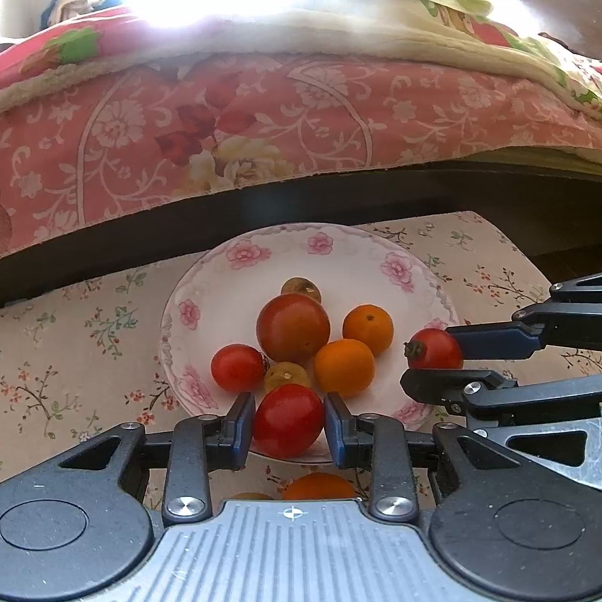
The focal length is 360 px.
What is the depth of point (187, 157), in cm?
24.5
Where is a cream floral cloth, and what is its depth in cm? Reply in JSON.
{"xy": [33, 377], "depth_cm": 20.9}
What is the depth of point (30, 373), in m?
0.21
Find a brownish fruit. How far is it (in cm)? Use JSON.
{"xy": [292, 326], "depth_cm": 19.3}
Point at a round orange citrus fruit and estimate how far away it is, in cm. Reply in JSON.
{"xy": [368, 323], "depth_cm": 20.4}
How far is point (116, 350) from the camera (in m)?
0.23
